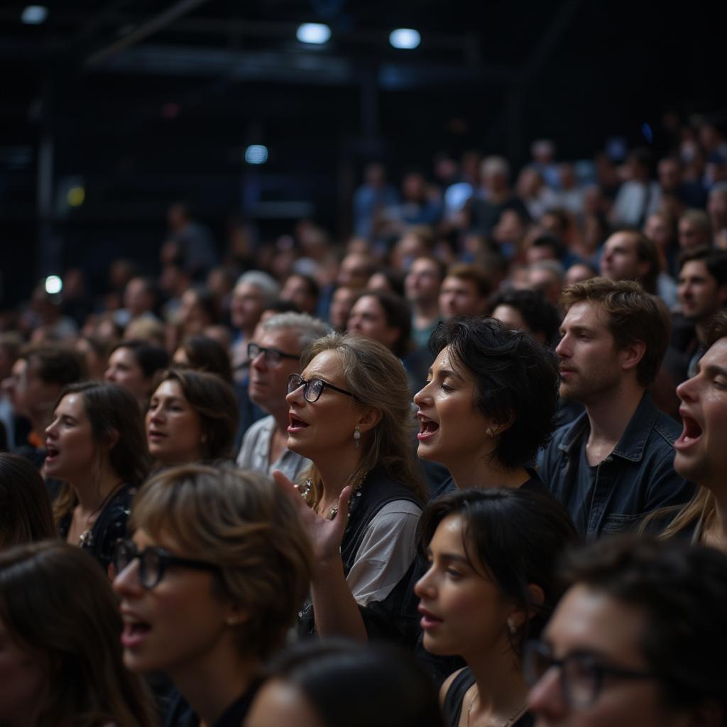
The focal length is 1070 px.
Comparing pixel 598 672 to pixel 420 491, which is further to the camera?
pixel 420 491

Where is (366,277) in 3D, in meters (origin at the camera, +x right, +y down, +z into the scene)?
(0.02, -0.59, 7.26)

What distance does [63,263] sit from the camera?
12500 mm

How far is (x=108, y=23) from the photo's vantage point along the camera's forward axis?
11.0 meters

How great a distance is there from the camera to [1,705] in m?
2.14

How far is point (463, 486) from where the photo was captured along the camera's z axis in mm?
3199

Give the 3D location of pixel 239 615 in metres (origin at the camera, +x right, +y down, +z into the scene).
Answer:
(-0.24, 0.49, 2.09)

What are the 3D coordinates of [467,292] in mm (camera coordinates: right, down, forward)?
(563, -386, 5770)

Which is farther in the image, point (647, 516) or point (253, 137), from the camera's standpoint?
point (253, 137)

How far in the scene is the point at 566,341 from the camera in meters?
3.63

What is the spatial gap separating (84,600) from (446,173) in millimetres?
10306

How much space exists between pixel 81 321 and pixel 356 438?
8269 mm

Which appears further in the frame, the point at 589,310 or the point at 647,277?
the point at 647,277

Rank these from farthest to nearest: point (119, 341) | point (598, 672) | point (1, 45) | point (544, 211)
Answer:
point (1, 45) > point (544, 211) > point (119, 341) > point (598, 672)

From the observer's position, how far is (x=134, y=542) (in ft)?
7.06

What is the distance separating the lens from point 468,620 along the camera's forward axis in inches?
86.8

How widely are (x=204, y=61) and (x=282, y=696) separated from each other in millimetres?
11642

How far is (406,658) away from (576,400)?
6.76 feet

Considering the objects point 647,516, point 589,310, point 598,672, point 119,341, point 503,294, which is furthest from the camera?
point 119,341

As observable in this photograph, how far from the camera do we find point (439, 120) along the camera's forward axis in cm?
1370

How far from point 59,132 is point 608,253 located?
8.46 metres

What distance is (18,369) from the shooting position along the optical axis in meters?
5.34

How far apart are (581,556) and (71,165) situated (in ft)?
38.0
